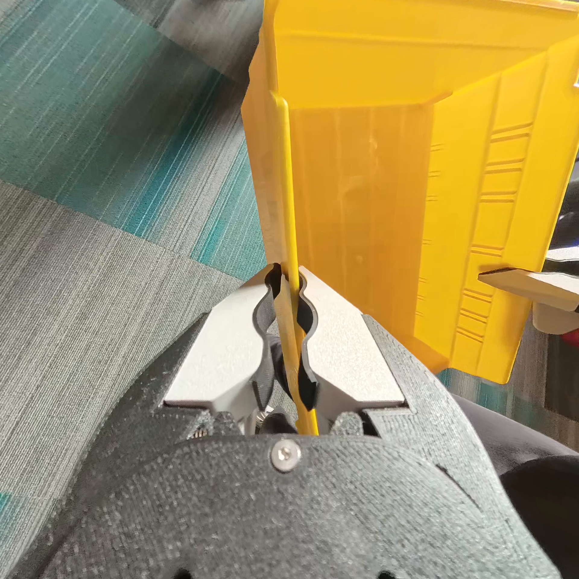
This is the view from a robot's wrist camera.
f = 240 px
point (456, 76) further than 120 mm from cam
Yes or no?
yes

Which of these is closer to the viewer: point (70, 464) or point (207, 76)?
Pretty sure it's point (70, 464).

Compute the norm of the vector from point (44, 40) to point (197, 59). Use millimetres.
approx 565 mm

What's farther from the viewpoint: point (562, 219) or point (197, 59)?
Point (197, 59) is deeper.

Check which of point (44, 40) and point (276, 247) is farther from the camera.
Probably point (44, 40).

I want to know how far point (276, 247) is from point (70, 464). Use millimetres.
Straight line: 1170 mm.

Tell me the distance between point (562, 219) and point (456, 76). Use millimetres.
About 482 mm, straight-line.

